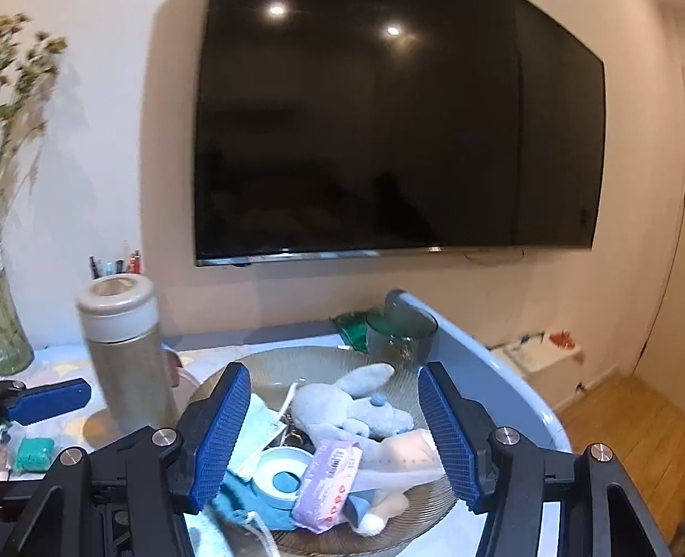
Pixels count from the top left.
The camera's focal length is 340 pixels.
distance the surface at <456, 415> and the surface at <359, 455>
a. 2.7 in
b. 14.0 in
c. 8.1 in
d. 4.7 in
c

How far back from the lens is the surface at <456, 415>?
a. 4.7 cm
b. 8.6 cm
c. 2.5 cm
b

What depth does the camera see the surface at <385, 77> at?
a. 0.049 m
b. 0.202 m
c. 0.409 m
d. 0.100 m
c

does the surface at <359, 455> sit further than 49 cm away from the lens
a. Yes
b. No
b

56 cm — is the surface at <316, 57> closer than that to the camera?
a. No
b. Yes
b

